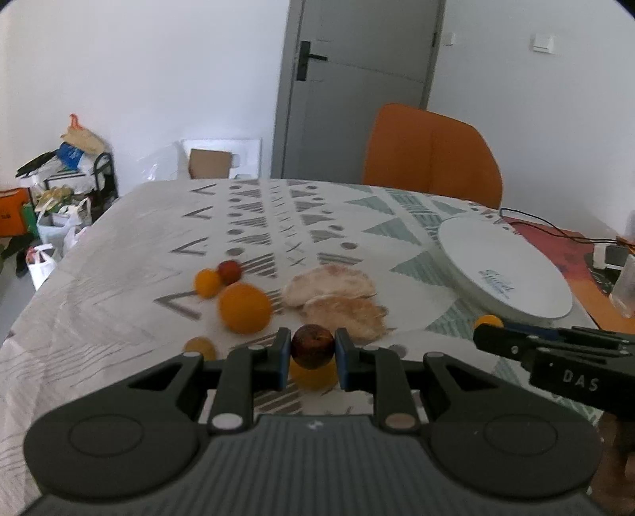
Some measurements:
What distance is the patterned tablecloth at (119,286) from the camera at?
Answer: 0.239 m
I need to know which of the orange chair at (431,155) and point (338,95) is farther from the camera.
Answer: point (338,95)
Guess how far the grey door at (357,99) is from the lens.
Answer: 1.474 m
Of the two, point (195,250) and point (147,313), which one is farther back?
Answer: point (195,250)
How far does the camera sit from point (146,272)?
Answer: 0.261 m
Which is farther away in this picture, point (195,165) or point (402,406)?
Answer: point (195,165)
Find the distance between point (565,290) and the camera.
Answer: 0.279 m
